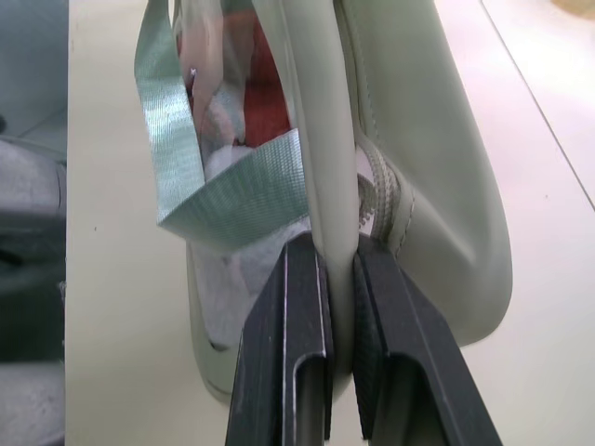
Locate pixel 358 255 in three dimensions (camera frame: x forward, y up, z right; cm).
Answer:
(7.7, -0.7, 1.4)

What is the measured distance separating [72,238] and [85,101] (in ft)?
0.32

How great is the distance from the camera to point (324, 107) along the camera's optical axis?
0.08 metres

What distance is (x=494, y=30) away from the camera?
14.29 inches

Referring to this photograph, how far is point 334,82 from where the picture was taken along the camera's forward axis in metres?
0.08

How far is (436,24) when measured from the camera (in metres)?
0.11

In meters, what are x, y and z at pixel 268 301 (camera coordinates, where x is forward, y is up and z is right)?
(0.067, -0.014, -0.005)

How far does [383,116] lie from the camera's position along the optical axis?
10.6 centimetres

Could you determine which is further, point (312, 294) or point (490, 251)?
point (490, 251)

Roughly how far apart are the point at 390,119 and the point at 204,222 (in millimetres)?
64

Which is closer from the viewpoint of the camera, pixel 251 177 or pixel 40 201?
pixel 251 177

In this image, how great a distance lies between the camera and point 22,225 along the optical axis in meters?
0.40

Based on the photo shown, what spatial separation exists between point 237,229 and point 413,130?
5.9 centimetres

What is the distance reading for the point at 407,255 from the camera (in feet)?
0.30

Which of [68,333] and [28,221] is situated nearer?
[68,333]

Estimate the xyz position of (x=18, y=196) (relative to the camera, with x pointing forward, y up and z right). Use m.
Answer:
(0.379, 0.026, -0.288)

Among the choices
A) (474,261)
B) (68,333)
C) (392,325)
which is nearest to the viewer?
(392,325)

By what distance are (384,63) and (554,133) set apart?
29.3cm

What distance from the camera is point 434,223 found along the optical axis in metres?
0.09

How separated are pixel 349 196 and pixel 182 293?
5.94 inches

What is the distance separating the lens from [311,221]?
0.08 m

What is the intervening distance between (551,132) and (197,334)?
0.33 metres

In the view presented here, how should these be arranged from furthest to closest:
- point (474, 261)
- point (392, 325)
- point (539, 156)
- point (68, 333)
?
point (539, 156), point (68, 333), point (474, 261), point (392, 325)
